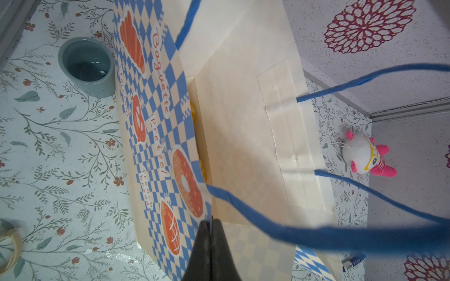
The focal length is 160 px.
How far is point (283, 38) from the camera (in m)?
0.151
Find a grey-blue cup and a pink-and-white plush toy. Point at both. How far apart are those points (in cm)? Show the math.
Grey-blue cup: at (85, 57), depth: about 29.3 cm
Pink-and-white plush toy: at (363, 155), depth: about 52.3 cm
Difference across the image: about 76.8 cm
Depth difference = 52.3 - 29.3 = 23.0 cm
Straight-line distance = sqrt(difference across the image^2 + depth difference^2) = sqrt(76.8^2 + 23.0^2) = 80.2 cm
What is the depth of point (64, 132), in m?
0.301
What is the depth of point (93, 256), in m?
0.299
